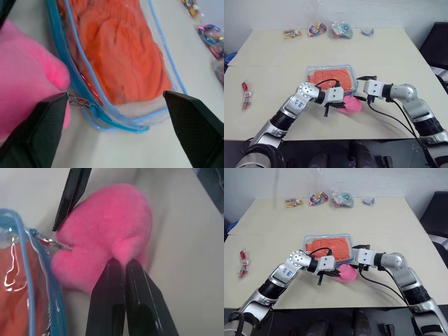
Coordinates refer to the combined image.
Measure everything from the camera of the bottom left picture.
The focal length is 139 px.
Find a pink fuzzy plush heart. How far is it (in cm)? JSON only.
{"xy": [105, 231], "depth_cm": 9.5}
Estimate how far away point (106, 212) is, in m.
0.098
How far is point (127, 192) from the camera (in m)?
0.102
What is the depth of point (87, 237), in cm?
10.4
